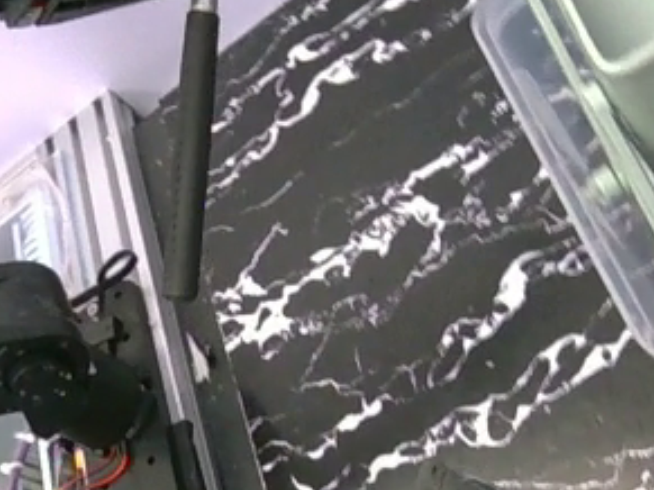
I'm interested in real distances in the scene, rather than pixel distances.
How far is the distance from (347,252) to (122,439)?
0.19 metres

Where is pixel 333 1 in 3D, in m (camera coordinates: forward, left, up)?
(0.673, -0.002, 0.174)

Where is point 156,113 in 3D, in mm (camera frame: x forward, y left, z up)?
(752, 145, 111)

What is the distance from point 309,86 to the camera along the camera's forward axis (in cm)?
64.4

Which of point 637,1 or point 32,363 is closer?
point 637,1

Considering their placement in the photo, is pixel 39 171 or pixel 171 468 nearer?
pixel 171 468

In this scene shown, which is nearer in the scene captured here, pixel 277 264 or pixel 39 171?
pixel 277 264

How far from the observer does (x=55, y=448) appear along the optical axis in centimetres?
60.2

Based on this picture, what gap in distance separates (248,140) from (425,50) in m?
0.14

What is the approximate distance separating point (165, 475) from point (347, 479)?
12.2 centimetres

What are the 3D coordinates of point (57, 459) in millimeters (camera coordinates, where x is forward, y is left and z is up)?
(593, 190, -151)

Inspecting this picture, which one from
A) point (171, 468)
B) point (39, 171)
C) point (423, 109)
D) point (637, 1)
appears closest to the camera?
point (637, 1)

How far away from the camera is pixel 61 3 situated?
364 mm

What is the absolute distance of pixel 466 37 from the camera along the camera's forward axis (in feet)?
1.95

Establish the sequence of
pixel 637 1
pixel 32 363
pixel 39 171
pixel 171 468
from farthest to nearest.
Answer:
pixel 39 171 → pixel 171 468 → pixel 32 363 → pixel 637 1

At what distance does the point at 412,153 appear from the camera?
57.1 cm

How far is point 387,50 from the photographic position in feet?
2.04

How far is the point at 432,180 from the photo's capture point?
55.3 centimetres

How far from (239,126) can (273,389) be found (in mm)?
218

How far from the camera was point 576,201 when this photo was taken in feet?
1.23

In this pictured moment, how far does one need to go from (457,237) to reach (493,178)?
0.04 m

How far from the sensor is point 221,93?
69.3 centimetres

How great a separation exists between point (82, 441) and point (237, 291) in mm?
144
